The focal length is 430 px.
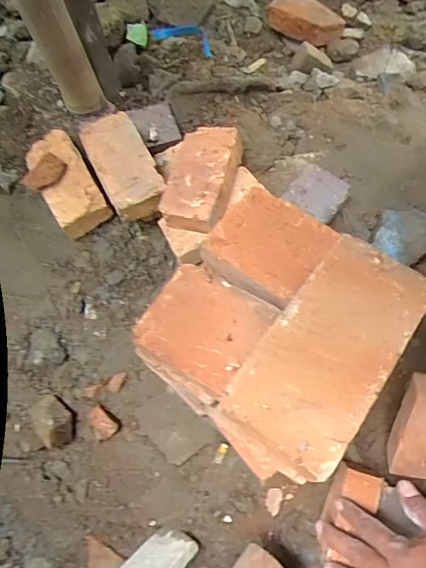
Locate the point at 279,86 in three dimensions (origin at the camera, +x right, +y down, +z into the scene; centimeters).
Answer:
(12.2, -36.3, 79.3)

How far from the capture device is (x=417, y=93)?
30.95 inches

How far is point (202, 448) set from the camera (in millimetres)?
570

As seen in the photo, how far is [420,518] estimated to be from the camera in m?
0.405

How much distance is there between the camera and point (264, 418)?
330mm

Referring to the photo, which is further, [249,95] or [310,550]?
[249,95]

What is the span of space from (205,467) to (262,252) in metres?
0.310

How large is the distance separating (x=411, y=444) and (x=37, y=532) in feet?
1.736

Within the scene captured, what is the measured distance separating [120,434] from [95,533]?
139mm

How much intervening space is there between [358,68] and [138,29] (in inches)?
17.57

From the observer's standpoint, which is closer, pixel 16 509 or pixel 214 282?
pixel 214 282

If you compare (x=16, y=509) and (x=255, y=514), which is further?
(x=16, y=509)

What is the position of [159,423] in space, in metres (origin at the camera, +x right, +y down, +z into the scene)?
(-0.073, 0.188, 0.581)

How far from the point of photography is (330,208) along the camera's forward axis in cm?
61.7

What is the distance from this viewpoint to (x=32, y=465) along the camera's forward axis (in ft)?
1.981

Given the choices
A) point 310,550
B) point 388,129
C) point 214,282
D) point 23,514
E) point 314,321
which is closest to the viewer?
point 314,321

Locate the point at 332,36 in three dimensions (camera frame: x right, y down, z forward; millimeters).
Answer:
(230, -478, 834)

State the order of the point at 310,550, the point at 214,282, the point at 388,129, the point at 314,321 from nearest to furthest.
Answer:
the point at 314,321, the point at 214,282, the point at 310,550, the point at 388,129

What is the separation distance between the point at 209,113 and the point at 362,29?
1.247ft

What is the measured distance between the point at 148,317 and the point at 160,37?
2.320ft

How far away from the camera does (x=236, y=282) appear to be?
42.8 centimetres

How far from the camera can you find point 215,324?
0.406 meters

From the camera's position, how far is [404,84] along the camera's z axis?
0.791m
